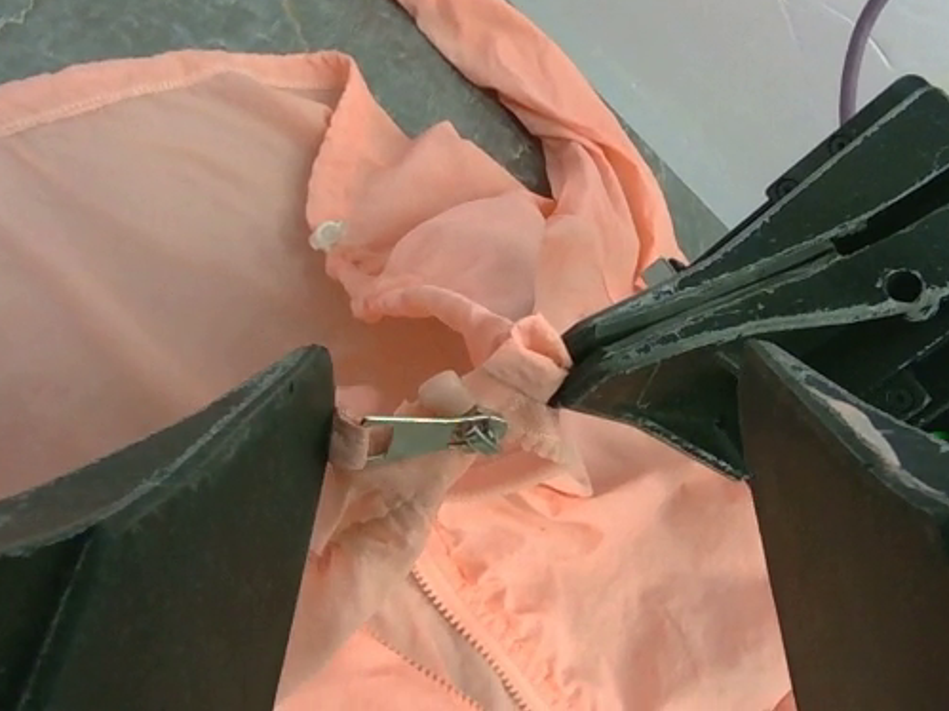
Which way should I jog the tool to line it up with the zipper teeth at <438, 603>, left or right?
left
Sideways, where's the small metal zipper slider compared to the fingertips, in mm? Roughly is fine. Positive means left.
11
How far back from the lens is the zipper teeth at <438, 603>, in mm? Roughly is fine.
335
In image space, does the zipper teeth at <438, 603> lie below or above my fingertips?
below
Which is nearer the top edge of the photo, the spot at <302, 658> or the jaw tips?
the jaw tips
